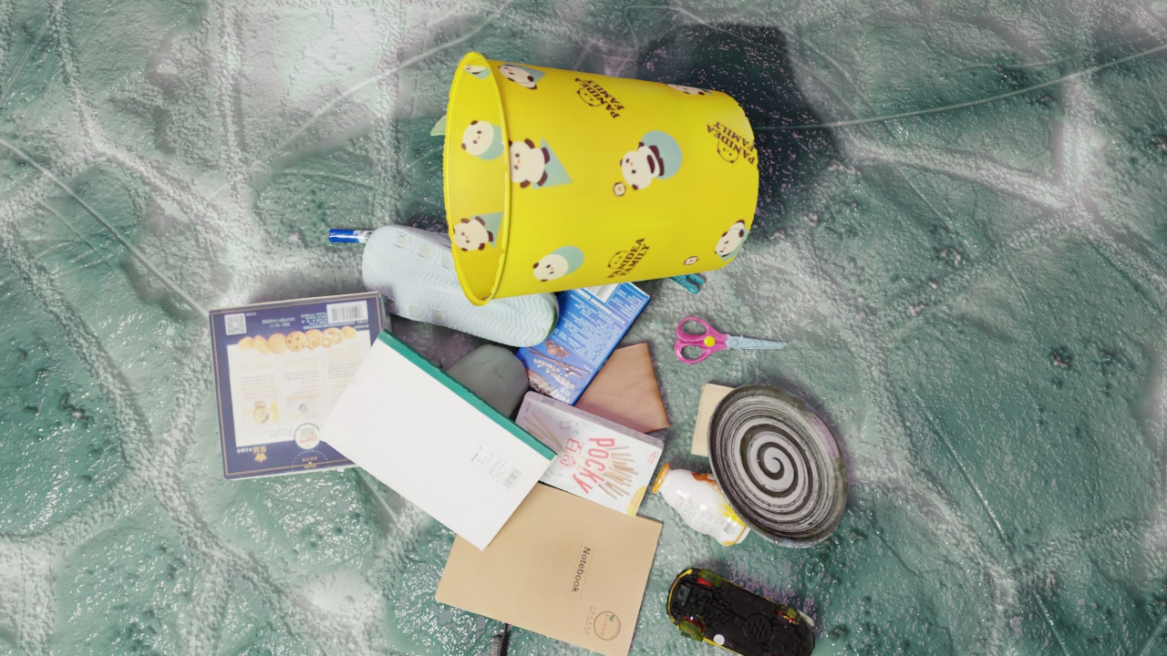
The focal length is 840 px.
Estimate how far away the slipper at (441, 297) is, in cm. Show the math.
Edges: (361, 258), (558, 310)
Actual size across the line of sight ~ 22.4 cm
Size in the image = sqrt((558 - 361)**2 + (310 - 258)**2) = 204 px
Distance from the camera = focal length * actual size / size in the image = 840 * 22.4 / 204 = 92.2 cm
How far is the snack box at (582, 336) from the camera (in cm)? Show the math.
Edges: (627, 282), (546, 395)
Actual size across the line of sight ~ 15.3 cm
Size in the image = sqrt((627 - 546)**2 + (395 - 282)**2) = 139 px
Distance from the camera = focal length * actual size / size in the image = 840 * 15.3 / 139 = 92.5 cm
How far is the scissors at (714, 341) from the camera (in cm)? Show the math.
Edges: (680, 320), (782, 348)
Actual size across the line of sight ~ 12.2 cm
Size in the image = sqrt((782 - 680)**2 + (348 - 320)**2) = 106 px
Distance from the camera = focal length * actual size / size in the image = 840 * 12.2 / 106 = 96.7 cm
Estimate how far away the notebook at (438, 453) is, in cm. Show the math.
Edges: (350, 380), (521, 502)
Actual size across the line of sight ~ 21.0 cm
Size in the image = sqrt((521 - 350)**2 + (502 - 380)**2) = 210 px
Distance from the camera = focal length * actual size / size in the image = 840 * 21.0 / 210 = 84.0 cm
